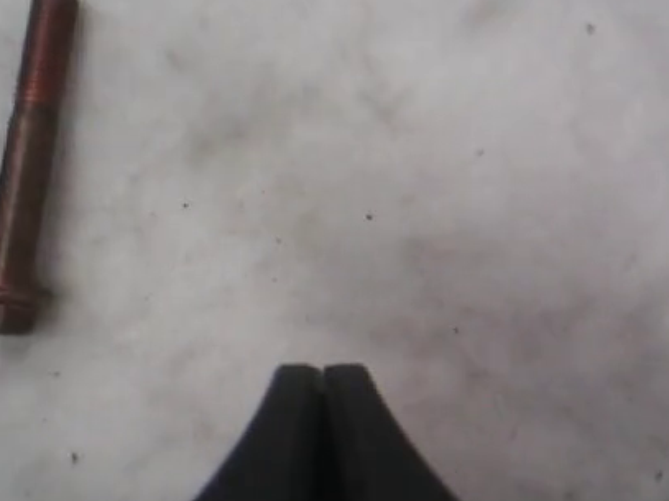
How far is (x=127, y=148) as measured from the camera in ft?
0.588

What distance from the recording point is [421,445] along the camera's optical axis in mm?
186

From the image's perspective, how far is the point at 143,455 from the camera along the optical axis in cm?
18.3

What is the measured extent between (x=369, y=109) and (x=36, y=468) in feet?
0.357

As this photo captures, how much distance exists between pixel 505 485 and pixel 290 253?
0.235 ft

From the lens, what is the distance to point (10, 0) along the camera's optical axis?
176mm

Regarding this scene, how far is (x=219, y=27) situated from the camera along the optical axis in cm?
17.9

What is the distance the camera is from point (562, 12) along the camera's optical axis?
7.18 inches

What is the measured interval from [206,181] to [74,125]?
32mm

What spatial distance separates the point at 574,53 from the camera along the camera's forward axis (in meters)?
0.183

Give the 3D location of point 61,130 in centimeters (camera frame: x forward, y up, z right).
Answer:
(17.8, 2.7, -6.1)

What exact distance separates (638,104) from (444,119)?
0.045 m

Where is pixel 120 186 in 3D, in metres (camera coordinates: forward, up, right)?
(0.180, 0.014, -0.048)

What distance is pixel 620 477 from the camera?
189 mm
